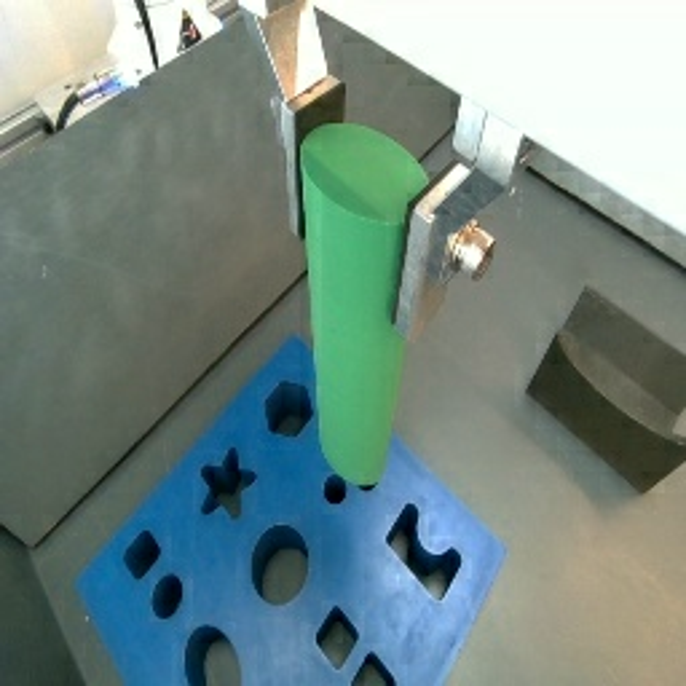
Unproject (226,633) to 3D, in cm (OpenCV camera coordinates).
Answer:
(-7.6, 15.1, 29.1)

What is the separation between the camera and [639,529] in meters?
0.363

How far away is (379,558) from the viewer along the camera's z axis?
310 millimetres

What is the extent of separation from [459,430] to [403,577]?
142mm

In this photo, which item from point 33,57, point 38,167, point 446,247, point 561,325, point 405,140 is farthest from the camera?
point 33,57

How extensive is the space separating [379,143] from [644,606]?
1.220ft

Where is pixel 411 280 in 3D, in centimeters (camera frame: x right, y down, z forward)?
(2.3, -1.5, 12.9)

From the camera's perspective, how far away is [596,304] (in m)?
0.440

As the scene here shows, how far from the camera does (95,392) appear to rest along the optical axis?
38.0cm

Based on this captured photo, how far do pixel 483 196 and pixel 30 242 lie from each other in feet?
1.271

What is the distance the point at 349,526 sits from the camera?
32.1cm

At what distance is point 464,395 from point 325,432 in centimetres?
24.5

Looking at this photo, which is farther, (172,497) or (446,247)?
(172,497)

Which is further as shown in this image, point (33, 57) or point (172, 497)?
point (33, 57)

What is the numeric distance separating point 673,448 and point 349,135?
0.353m

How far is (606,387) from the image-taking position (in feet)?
1.216

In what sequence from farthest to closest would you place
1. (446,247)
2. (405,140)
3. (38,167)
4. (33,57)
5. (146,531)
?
(33,57) > (405,140) > (38,167) > (146,531) > (446,247)

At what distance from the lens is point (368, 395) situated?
181mm

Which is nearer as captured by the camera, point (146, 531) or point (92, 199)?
point (146, 531)

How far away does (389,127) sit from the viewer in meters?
0.552

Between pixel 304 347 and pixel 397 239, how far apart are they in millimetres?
272

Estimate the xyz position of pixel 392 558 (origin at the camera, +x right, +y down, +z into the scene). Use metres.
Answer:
(0.043, 0.118, 0.310)

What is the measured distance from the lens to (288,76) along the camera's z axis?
13.4cm
